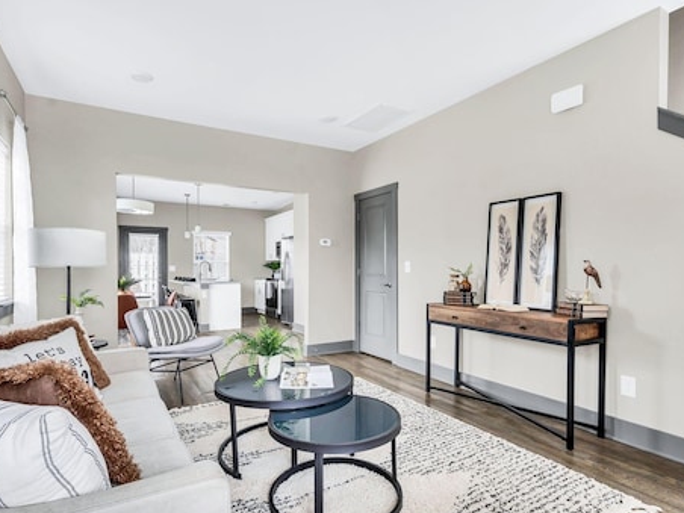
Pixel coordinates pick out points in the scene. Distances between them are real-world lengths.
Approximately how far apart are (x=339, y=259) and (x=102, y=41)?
3.46 meters

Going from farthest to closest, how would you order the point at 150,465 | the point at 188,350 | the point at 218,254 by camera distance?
the point at 218,254
the point at 188,350
the point at 150,465

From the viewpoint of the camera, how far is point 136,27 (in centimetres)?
287

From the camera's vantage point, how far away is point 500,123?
3.69m

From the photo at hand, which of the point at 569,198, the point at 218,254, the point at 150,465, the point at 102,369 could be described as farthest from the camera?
the point at 218,254

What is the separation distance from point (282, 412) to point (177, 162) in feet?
11.1

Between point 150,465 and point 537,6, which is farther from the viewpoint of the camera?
point 537,6

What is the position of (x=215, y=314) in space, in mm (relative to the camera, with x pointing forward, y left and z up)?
(7697, 2309, -1060)

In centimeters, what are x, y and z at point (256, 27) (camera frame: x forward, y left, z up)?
(288, 57, 153)

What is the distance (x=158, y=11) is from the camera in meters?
2.69

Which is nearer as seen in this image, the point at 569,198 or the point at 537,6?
the point at 537,6

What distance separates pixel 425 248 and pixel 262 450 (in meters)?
2.68

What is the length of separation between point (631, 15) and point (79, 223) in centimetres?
476

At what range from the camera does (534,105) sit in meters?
3.39

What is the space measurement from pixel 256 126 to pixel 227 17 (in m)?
2.03

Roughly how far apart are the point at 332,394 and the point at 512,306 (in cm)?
179

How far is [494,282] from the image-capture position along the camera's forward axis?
3610mm

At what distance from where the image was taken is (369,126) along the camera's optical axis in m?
4.79

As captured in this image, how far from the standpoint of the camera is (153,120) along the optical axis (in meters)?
4.47

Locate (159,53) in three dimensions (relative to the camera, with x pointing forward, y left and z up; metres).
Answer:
(3.22, 1.37, 1.52)

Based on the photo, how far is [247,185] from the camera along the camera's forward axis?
5034mm

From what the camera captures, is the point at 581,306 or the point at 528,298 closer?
the point at 581,306

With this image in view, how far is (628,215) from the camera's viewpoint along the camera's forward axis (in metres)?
2.78
